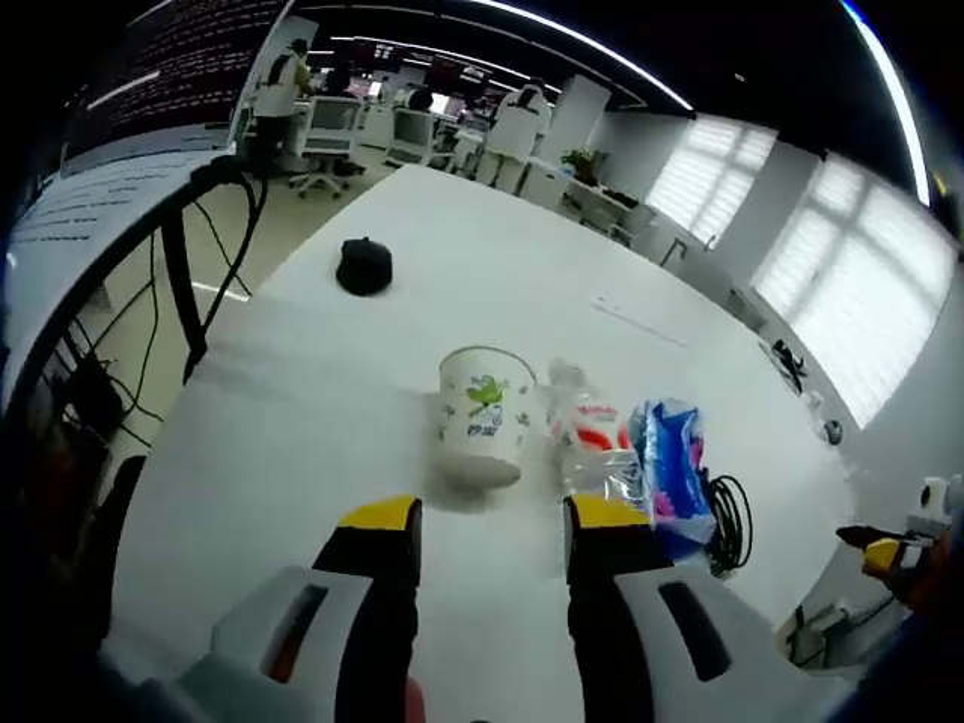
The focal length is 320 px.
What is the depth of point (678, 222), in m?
3.38
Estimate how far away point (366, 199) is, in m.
0.51
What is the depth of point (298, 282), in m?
0.29
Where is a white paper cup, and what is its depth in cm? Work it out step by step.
Location: (487, 390)
Edge pixels: (484, 486), (488, 347)
Size in the image = √((488 - 484)² + (486 - 347)²) = 139 px
Actual size ≈ 9.2 cm
Distance = focal length × actual size / size in the image = 320 × 9.2 / 139 = 21.2 cm
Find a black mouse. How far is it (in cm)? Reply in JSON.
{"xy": [363, 274], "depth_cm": 30.7}
